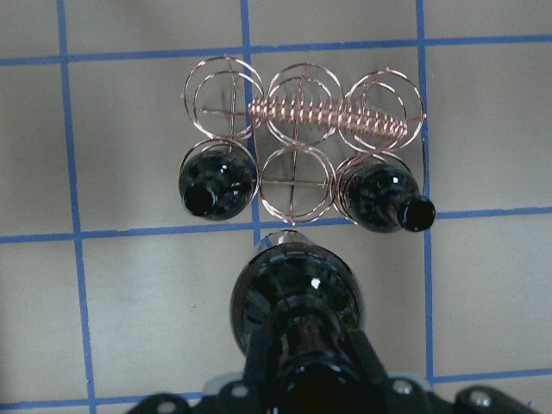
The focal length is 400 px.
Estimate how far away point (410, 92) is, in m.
0.537
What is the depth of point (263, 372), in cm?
12.6
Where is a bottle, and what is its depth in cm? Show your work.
Pixel: (380, 196)
Opposite edges: (378, 231), (397, 165)
Size in the image = sqrt((397 - 378)^2 + (231 - 165)^2) = 69 px
Actual size ≈ 6.4 cm
Distance = focal length * actual size / size in the image = 400 * 6.4 / 69 = 37.1 cm
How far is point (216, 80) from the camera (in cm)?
52.8
